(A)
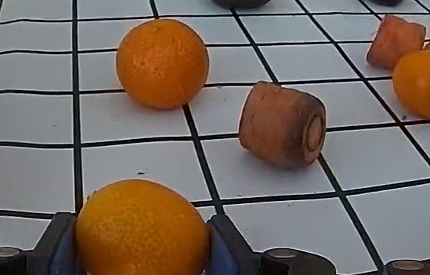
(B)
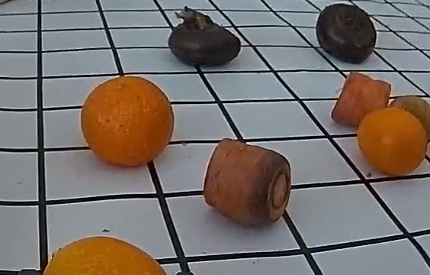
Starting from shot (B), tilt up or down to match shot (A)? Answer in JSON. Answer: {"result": "down"}
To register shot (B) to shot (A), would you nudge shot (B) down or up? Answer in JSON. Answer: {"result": "up"}
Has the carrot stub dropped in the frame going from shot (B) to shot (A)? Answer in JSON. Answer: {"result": "no"}
